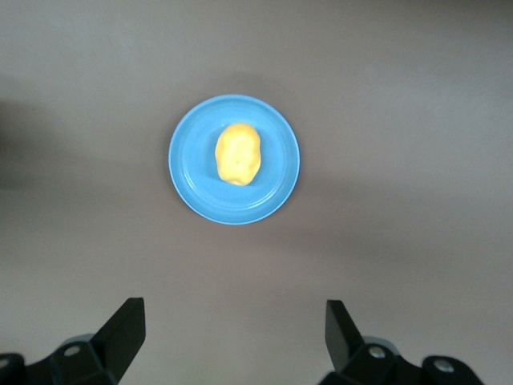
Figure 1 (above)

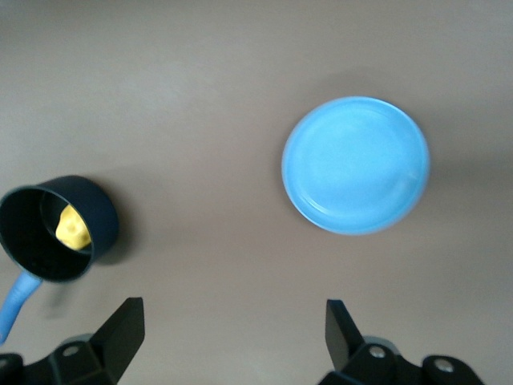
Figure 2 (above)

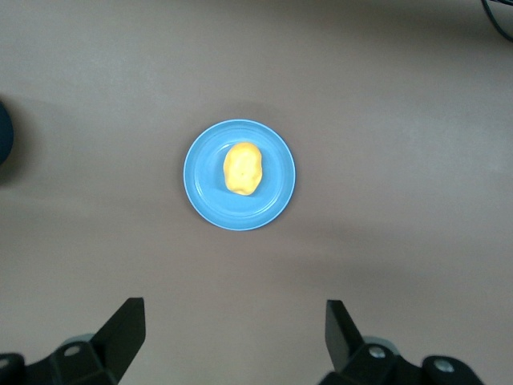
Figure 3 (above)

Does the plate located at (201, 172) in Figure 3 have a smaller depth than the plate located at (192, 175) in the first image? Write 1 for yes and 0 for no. 0
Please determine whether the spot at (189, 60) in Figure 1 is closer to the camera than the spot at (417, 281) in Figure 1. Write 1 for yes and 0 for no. 1
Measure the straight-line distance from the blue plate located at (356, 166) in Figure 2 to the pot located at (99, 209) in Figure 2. Approx. 415 millimeters.
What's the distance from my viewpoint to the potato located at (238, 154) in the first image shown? Approx. 438 millimeters.
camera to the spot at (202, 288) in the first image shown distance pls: Approx. 548 millimeters.
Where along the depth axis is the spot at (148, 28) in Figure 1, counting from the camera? Approx. 444 millimeters.
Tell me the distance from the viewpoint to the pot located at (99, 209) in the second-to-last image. Approx. 510 millimeters.
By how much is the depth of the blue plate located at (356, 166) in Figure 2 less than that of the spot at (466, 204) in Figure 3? 148 millimeters.
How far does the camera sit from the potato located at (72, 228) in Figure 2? Approx. 509 millimeters.
